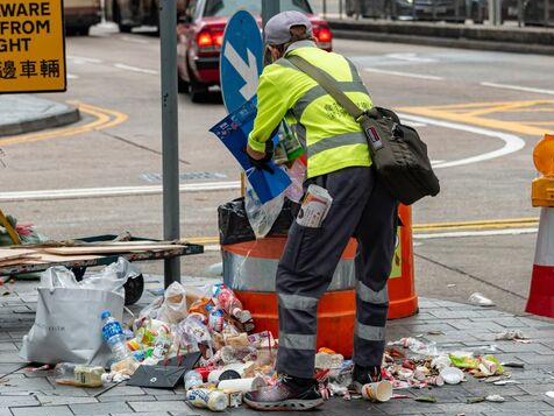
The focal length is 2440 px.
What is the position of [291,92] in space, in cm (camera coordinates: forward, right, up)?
(1088, 6, 51)

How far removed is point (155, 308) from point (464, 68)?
105 feet

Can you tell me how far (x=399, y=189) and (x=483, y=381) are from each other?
50.5 inches

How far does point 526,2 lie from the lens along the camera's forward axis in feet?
177

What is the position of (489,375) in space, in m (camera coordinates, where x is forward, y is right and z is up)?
(11.59, 1.01, -0.80)

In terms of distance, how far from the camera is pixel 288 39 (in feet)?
36.8

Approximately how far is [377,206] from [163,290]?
13.5 feet

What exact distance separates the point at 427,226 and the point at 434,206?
4.81 feet

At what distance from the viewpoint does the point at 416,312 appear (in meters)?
14.0

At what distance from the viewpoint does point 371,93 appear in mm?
36820

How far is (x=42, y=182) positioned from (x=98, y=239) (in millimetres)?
8866

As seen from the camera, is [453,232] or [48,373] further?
[453,232]

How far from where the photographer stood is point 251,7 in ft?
122

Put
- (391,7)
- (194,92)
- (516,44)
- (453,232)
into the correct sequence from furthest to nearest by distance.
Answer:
(391,7) > (516,44) > (194,92) > (453,232)

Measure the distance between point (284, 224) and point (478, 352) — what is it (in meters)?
1.26

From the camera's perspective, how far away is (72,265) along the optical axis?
13390 millimetres

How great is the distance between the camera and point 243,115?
1212cm

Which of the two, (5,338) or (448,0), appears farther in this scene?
(448,0)

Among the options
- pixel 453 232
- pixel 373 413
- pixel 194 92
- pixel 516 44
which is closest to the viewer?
pixel 373 413

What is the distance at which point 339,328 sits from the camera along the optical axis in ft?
39.8

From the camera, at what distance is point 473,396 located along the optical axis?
1106cm

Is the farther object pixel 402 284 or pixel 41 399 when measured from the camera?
pixel 402 284

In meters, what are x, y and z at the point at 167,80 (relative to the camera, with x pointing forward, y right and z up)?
(13.88, -0.63, 0.72)
